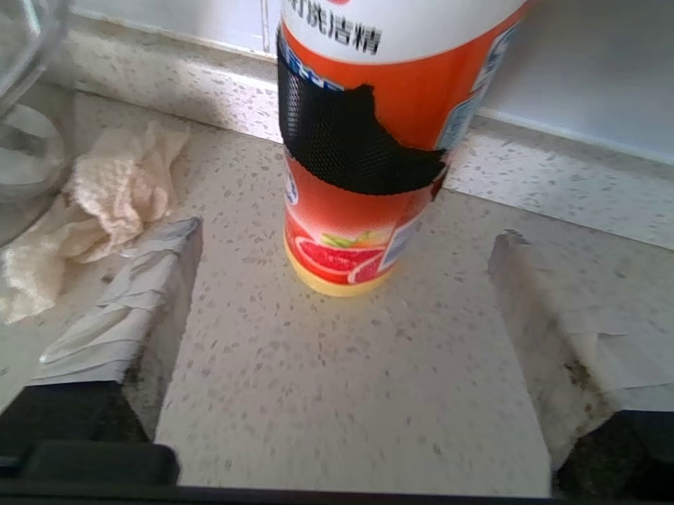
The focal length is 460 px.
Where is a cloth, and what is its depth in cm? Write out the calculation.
Pixel: (119, 197)
Endpoints: (2, 317), (174, 131)
Size in the image = √((174 - 2)² + (317 - 131)²) = 253 px
True size ≈ 12.6 cm
Distance from the camera = focal length × true size / size in the image = 460 × 12.6 / 253 = 22.9 cm
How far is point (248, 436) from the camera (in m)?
0.183
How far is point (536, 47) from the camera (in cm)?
17.5
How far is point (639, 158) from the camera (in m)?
0.200
